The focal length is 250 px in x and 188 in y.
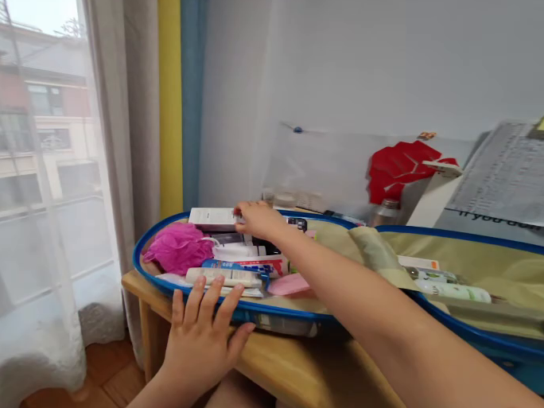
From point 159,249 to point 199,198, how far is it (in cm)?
52.5

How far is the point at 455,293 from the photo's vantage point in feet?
1.79

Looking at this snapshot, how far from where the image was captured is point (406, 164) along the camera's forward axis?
0.77 meters

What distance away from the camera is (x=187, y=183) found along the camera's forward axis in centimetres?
78.5

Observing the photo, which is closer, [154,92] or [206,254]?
[206,254]

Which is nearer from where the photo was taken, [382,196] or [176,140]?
[176,140]

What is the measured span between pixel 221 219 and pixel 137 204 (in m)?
0.34

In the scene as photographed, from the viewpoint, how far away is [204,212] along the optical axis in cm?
53.7

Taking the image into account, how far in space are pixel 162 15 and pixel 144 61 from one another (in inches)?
5.11

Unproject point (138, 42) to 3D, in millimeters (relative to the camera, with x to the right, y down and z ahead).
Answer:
(-299, -483, 468)

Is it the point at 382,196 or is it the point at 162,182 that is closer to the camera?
the point at 162,182

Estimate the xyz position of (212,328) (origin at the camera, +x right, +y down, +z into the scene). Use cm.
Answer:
(-7.7, 20.0, 32.8)

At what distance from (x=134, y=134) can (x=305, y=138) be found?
1.996 ft

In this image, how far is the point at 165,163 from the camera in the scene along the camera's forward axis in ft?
2.20

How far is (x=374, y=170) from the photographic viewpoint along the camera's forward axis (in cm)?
79.4

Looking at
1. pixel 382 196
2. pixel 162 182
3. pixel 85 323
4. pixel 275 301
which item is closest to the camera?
pixel 275 301

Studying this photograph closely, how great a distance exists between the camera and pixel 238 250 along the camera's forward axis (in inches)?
19.78

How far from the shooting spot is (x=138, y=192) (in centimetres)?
67.9

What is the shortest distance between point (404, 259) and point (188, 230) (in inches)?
18.09

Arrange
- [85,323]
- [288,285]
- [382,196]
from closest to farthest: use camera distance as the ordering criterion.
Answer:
[288,285], [382,196], [85,323]

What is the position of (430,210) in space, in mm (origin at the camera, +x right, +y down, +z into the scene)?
(398, 16, 740)

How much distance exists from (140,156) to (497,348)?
2.490 feet

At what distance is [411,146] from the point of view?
738mm
